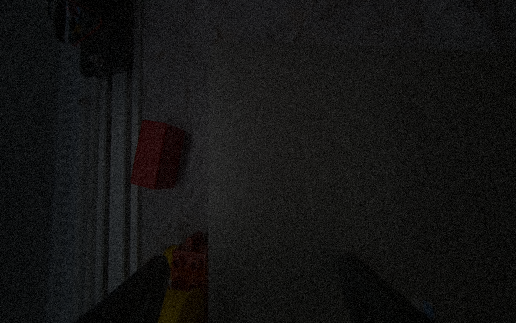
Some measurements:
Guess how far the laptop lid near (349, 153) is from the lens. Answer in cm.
Approx. 10.4 centimeters
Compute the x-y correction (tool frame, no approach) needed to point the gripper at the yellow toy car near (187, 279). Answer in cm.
Left by 5.6 centimeters and down by 6.1 centimeters
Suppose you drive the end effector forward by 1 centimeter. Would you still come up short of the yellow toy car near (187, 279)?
Yes
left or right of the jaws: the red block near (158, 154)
Left
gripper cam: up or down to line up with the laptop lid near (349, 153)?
Up
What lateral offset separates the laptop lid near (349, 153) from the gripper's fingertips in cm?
Right by 5.4 centimeters
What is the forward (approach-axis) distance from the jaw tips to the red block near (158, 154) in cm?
Approx. 8.7 centimeters
